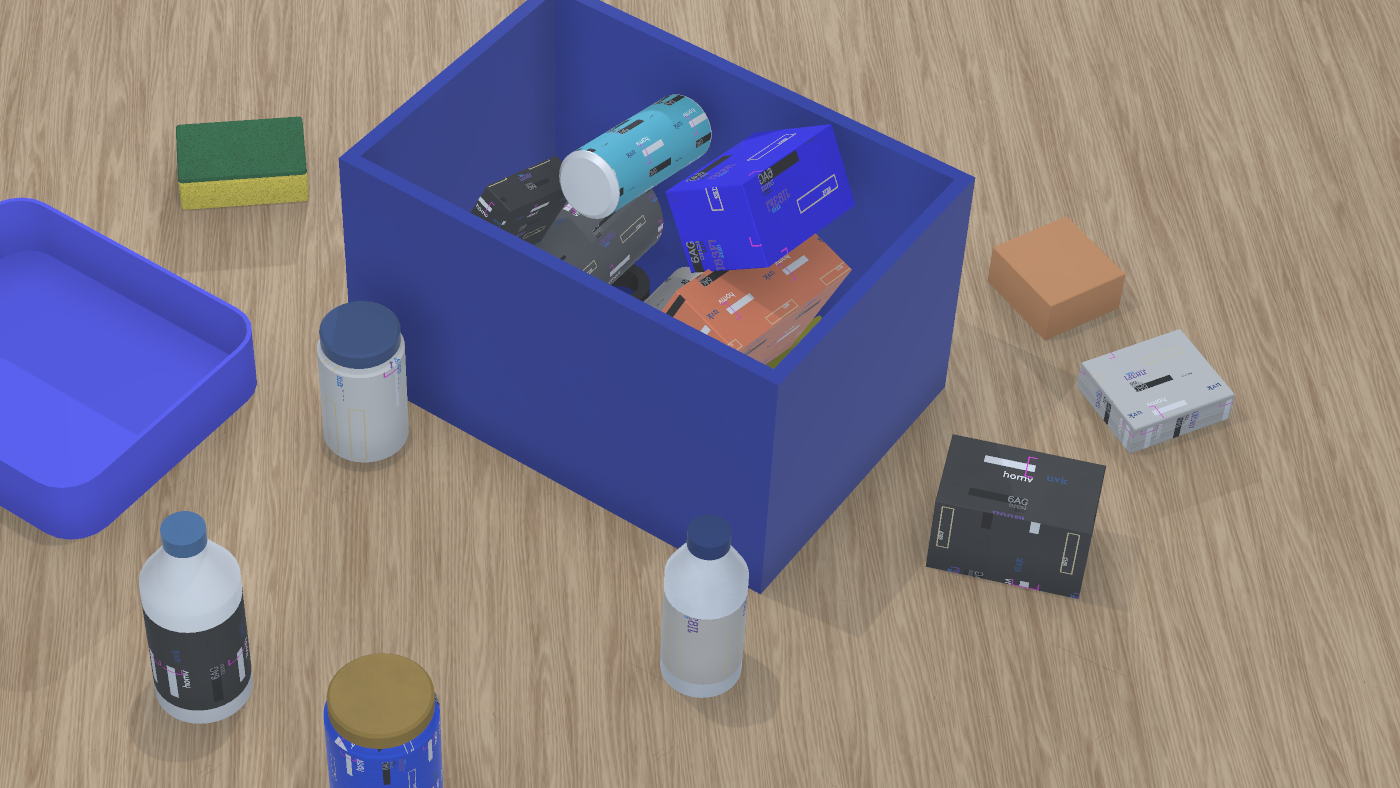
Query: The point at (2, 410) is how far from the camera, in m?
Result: 2.21 meters
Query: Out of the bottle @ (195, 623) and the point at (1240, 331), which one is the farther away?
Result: the point at (1240, 331)
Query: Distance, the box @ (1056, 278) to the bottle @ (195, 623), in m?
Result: 0.76 meters
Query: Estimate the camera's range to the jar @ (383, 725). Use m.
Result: 1.87 meters
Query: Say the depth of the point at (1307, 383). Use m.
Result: 2.29 meters
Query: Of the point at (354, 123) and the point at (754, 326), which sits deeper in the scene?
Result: the point at (354, 123)
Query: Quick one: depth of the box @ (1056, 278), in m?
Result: 2.31 meters
